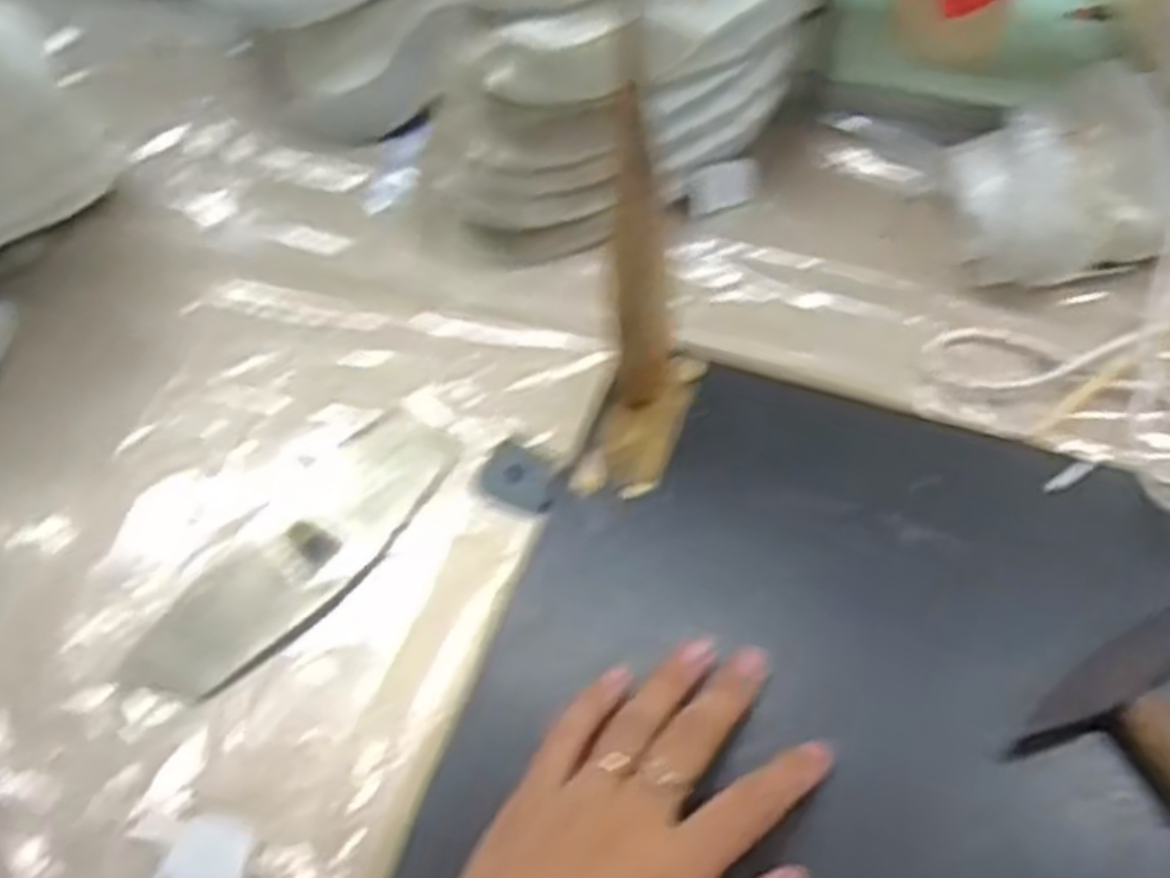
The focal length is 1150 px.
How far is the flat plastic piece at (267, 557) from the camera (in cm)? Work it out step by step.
Opposite edges: (157, 691), (430, 427)
True size across the line of sight ≈ 16.5 cm
Apparent size = √((430 − 157)² + (691 − 427)²) = 380 px
Depth = focal length × true size / apparent size = 1150 × 16.5 / 380 = 49.9 cm
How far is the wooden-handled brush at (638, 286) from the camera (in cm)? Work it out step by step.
Opposite edges: (641, 22), (593, 491)
True size across the line of sight ≈ 18.3 cm
Apparent size = √((641 − 593)² + (491 − 22)²) = 471 px
Depth = focal length × true size / apparent size = 1150 × 18.3 / 471 = 44.7 cm
